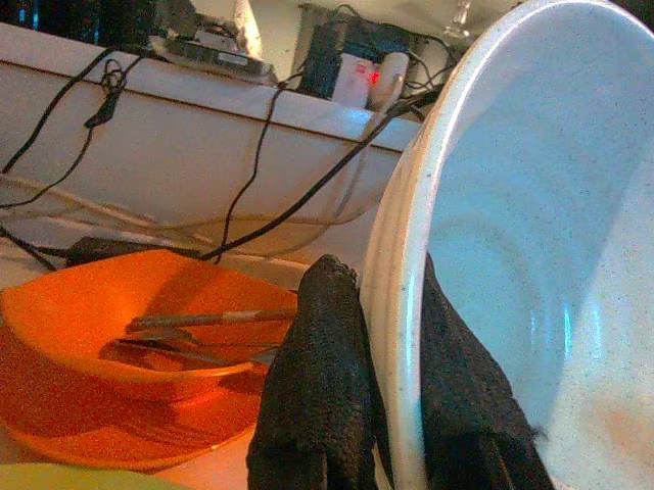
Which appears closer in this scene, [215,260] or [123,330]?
[123,330]

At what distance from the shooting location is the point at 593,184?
14.1 centimetres

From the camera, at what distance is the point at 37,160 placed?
1.465ft

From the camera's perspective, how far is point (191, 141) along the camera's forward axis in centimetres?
45.1

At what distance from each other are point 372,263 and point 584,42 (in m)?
0.079

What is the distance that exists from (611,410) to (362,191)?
36.1 centimetres

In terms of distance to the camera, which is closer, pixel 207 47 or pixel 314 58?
pixel 207 47

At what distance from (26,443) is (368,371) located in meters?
0.242

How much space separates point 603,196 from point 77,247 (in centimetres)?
47.4

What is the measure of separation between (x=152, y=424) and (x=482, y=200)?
9.52 inches

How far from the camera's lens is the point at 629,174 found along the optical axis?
0.136 meters

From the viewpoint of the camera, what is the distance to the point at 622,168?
0.136 metres

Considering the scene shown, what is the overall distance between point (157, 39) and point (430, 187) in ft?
1.363

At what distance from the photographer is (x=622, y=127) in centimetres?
12.7

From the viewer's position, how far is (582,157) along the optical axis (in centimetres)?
13.6

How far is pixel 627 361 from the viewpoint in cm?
14.9

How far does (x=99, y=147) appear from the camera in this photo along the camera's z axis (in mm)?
447

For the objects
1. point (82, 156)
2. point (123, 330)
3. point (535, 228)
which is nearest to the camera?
point (535, 228)

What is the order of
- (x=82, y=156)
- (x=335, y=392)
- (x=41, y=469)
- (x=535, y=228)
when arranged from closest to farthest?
(x=335, y=392)
(x=535, y=228)
(x=41, y=469)
(x=82, y=156)

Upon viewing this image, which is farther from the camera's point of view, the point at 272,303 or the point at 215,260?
the point at 215,260

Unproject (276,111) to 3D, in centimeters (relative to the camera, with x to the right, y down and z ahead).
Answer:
(-5.7, -15.0, 44.4)

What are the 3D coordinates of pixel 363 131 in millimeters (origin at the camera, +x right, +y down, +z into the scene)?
(38, -133, 456)

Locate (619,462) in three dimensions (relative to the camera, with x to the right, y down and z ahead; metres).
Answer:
(0.100, 0.073, 0.142)
